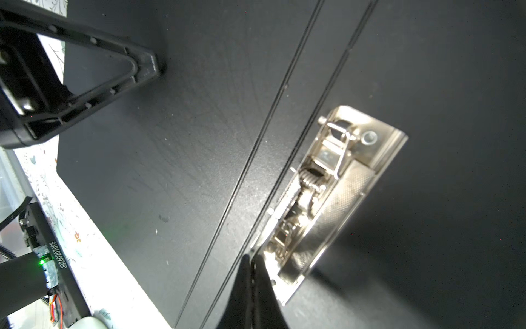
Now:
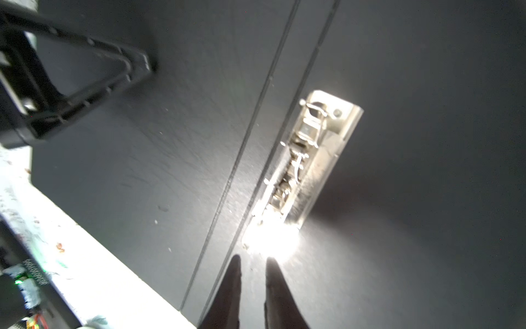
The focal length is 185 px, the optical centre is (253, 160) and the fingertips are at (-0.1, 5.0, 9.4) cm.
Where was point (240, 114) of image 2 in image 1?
[248, 126]
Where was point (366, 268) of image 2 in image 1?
out of view
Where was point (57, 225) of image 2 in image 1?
[75, 215]
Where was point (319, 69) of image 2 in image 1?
[346, 81]
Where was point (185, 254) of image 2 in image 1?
[182, 271]
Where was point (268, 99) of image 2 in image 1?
[280, 111]
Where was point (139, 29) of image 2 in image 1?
[151, 27]
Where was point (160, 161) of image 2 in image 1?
[163, 168]
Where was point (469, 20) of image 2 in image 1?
out of view
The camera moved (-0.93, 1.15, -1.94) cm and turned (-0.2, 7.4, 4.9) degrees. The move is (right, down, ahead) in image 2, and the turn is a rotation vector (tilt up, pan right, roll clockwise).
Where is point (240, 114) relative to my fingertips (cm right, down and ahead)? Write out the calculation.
Match in image 1: (248, 126)
Lens distortion: small
With the camera's turn undone = (248, 126) rotated by (0.2, -7.4, -4.9) degrees = (221, 126)
Disparity in x = 221 - 240 = -19 px
Pixels from centre = 221 - 253 = -32 px
Depth = (focal length * move right - pixels from centre * move ahead) / disparity = (185 * (-0.93) - (-32) * (-1.94)) / (-19) = (-172.05 - 62.08) / (-19) = -234.13 / (-19) = 12.3 cm
Right of the camera ~ -0.9 cm
Down from the camera ~ -2.9 cm
From the fingertips = (right, down, depth) - fingertips = (-0.9, -2.9, 12.3) - (-0.1, 5.0, 9.4) = (-0.8, -7.9, 2.9) cm
Would the fingertips close on that exact spot? no
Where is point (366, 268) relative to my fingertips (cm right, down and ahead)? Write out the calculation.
Match in image 1: out of view, so can't triangulate
Depth by eye ~ 10.8 cm
Right of the camera ~ 6.6 cm
Down from the camera ~ 6.0 cm
From the fingertips = (right, down, depth) - fingertips = (6.6, 6.0, 10.8) - (-0.1, 5.0, 9.4) = (6.7, 1.0, 1.4) cm
Would the fingertips close on that exact spot? no
